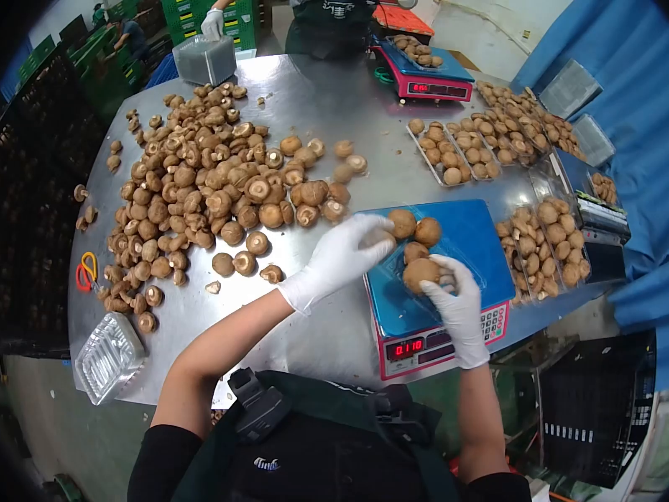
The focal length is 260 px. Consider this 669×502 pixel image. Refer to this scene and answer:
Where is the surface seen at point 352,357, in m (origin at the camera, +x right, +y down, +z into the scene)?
(0.032, 0.207, 0.469)

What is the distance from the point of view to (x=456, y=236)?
0.437 m

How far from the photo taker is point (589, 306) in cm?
77.7

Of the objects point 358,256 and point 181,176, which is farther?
point 181,176

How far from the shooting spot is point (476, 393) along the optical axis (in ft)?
0.947

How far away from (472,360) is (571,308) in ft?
1.808

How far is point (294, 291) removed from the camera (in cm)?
29.9

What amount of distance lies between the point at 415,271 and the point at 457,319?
0.292 ft

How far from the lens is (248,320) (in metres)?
0.291

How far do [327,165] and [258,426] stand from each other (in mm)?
555

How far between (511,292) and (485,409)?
0.811ft

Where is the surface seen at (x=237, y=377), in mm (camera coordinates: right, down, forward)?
(-114, 145, 256)

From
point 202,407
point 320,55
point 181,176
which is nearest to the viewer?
point 202,407

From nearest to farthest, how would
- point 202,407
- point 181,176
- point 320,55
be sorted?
point 202,407 < point 181,176 < point 320,55

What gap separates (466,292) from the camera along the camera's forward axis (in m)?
0.310

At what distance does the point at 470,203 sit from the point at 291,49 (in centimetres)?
83.0

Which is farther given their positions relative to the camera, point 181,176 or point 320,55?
point 320,55

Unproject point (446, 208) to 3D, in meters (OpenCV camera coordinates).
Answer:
(0.215, -0.083, 0.457)

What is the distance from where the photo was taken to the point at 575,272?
0.374 meters

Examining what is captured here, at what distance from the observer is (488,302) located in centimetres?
40.8

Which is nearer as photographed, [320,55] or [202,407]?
[202,407]

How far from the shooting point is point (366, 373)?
0.460 m

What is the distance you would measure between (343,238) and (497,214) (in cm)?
49.3
